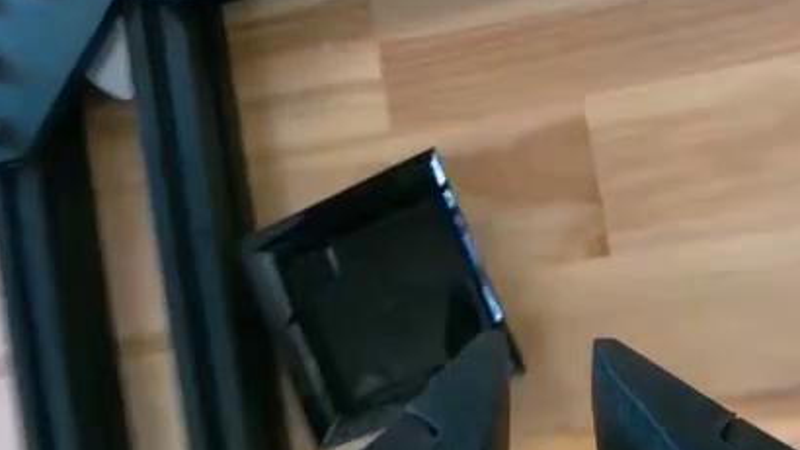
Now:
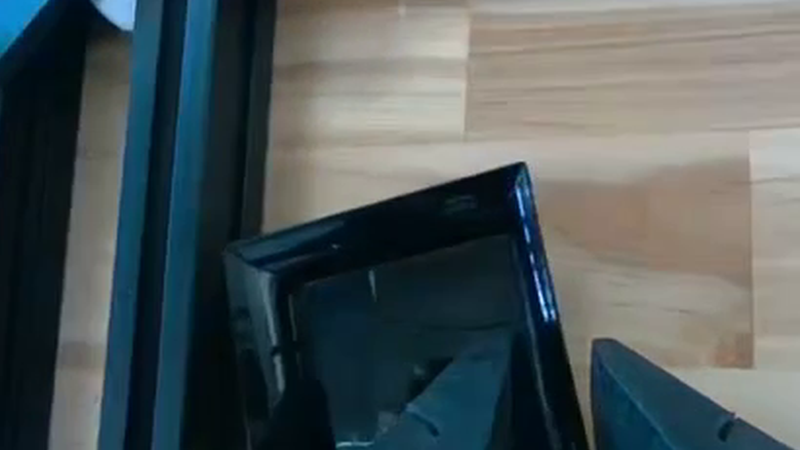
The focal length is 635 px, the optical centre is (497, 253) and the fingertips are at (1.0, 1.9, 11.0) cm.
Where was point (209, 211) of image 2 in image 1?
[220, 219]
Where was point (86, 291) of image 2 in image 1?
[131, 295]
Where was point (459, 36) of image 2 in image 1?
[372, 60]
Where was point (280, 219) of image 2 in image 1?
[267, 214]
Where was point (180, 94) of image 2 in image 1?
[181, 140]
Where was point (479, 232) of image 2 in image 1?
[412, 199]
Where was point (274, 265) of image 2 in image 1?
[273, 248]
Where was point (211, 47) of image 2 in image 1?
[195, 102]
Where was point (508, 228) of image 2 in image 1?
[432, 195]
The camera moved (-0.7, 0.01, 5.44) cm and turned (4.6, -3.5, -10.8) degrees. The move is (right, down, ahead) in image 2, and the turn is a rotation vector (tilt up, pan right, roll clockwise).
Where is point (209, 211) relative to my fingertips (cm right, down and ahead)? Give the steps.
In image 1: (220, 219)
Lens distortion: small
Corrected for the turn = (220, 219) rotated by (-4.6, 3.5, 10.8) degrees = (272, 224)
Disparity in x = 272 - 209 = 63 px
Pixels from centre = 272 - 497 = -225 px
Depth = (focal length * move right - pixels from centre * move ahead) / disparity = (635 * (-0.7) - (-225) * 5.44) / 63 = (-444.5 - (-1224)) / 63 = 779.5 / 63 = 12.4 cm
Right of the camera = (x - centre x) * depth / focal length = (209 - 497) * 12.4 / 635 = -5.6 cm
Down from the camera = (y - centre y) * depth / focal length = (211 - 253) * 12.4 / 635 = -0.8 cm
Offset = (right, down, depth) - fingertips = (-5.6, -0.8, 12.4) - (1.0, 1.9, 11.0) = (-6.6, -2.7, 1.4) cm
Between the fingers? no
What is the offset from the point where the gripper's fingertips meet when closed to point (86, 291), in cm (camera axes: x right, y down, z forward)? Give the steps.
In image 1: (131, 295)
Lens distortion: small
Corrected for the turn = (131, 295) rotated by (-4.6, 3.5, 10.8) degrees = (173, 280)
Disparity in x = 173 - 86 = 87 px
Pixels from centre = 173 - 497 = -324 px
Depth = (focal length * move right - pixels from centre * move ahead) / disparity = (635 * (-0.7) - (-324) * 5.44) / 87 = (-444.5 - (-1762.56)) / 87 = 1318.06 / 87 = 15.2 cm
Right of the camera: about -10.0 cm
Down from the camera: about 0.9 cm
Offset = (right, down, depth) - fingertips = (-10.0, 0.9, 15.2) - (1.0, 1.9, 11.0) = (-11.0, -1.0, 4.2) cm
Between the fingers? no
